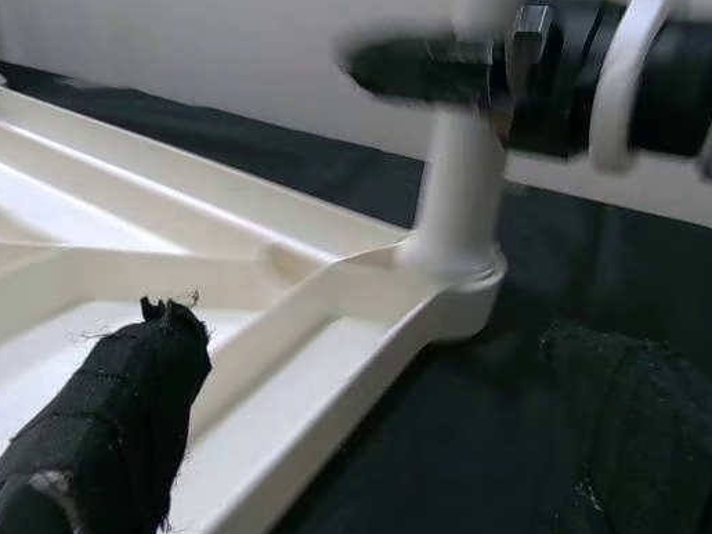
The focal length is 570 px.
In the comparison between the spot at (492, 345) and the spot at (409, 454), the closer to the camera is the spot at (409, 454).
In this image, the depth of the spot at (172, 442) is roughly 84mm.
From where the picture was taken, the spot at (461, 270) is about 303mm away.
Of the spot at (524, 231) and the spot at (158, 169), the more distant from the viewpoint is the spot at (524, 231).
